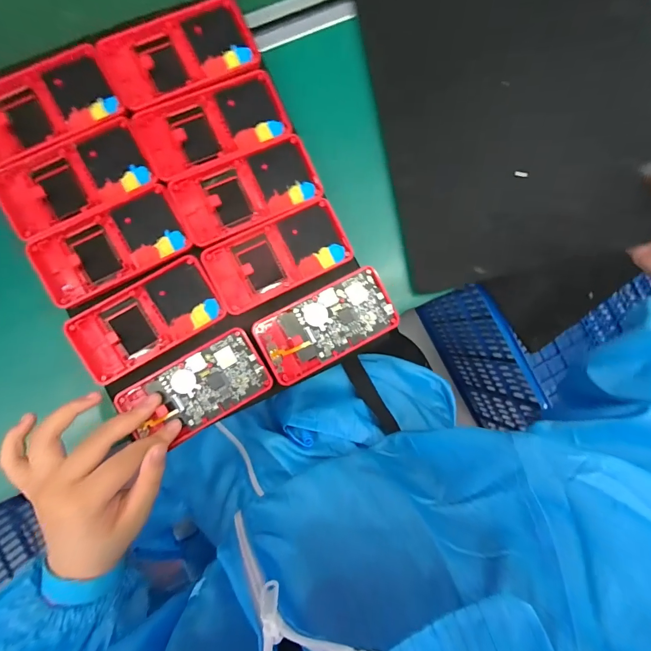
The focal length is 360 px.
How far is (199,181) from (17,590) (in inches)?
13.87

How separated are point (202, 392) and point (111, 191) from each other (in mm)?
190

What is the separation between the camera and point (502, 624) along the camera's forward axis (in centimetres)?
14.7

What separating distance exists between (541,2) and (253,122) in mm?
273

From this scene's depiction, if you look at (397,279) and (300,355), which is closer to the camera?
(300,355)

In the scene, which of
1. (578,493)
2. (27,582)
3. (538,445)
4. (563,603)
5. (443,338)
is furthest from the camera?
(443,338)

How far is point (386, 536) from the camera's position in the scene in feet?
0.777

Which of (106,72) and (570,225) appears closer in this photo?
(106,72)

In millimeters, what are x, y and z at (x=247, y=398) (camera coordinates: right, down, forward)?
(-68, 64, 311)

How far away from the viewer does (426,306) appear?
1077mm

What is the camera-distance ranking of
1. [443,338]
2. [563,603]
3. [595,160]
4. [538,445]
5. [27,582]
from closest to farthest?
[563,603]
[538,445]
[27,582]
[595,160]
[443,338]

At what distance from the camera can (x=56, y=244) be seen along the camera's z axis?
0.299 meters

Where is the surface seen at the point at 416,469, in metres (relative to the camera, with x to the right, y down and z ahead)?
(0.077, 0.121, 0.301)

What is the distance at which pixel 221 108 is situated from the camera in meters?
0.315

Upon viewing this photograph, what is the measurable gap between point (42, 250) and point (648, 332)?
1.691 ft

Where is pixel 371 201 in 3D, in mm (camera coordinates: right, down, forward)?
(46, -122, 352)

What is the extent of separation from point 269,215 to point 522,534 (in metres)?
0.296

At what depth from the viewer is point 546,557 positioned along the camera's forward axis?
200mm

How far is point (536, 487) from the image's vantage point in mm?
222

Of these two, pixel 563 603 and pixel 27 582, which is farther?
pixel 27 582

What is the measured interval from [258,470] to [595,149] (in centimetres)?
46.9

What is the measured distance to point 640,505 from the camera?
0.206 metres

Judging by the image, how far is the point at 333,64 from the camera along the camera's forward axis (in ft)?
1.159
